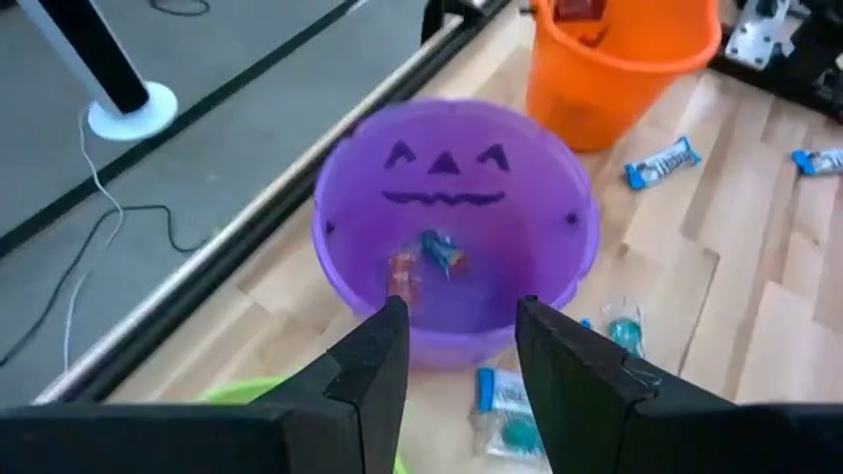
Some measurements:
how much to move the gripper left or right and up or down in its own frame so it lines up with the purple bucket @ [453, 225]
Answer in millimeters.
right: 15 mm; down: 65 mm

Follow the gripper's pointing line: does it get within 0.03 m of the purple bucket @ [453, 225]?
no

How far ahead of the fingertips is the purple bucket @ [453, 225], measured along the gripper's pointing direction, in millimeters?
275 mm

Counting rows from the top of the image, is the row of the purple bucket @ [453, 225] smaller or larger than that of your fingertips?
smaller

